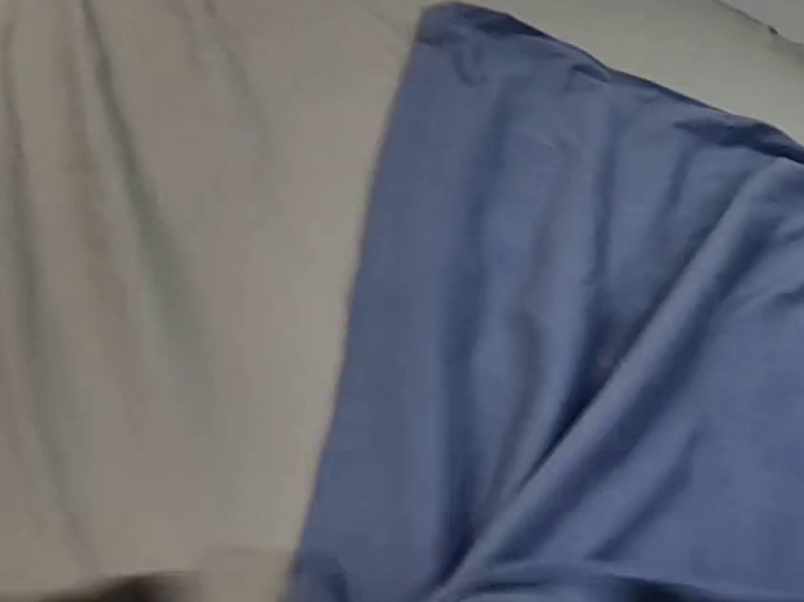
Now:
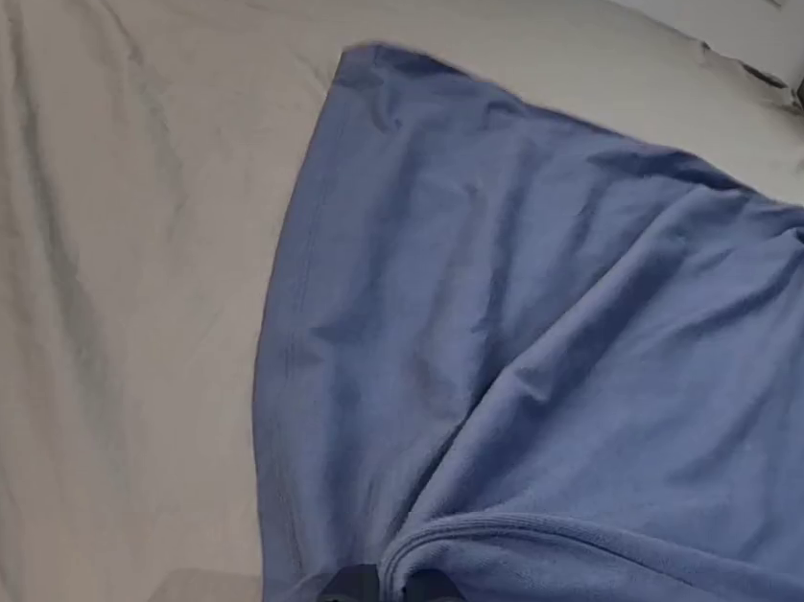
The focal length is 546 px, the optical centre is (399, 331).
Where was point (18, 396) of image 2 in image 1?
[91, 329]
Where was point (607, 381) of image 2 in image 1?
[711, 338]
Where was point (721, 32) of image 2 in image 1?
[787, 16]
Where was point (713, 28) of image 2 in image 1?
[778, 12]
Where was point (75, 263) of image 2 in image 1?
[155, 198]
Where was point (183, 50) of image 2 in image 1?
[259, 5]
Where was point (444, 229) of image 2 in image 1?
[540, 180]
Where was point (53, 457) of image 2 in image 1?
[128, 393]
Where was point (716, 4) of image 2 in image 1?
out of view
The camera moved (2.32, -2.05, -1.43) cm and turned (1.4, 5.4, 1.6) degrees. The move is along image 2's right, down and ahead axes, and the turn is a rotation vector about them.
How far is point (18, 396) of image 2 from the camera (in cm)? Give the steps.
In image 1: (91, 329)
Lens distortion: too large to triangulate
Estimated depth ≈ 19.7 cm
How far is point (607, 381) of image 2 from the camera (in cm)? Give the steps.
In image 1: (711, 338)
Lens distortion: too large to triangulate
Estimated depth ≈ 27.6 cm
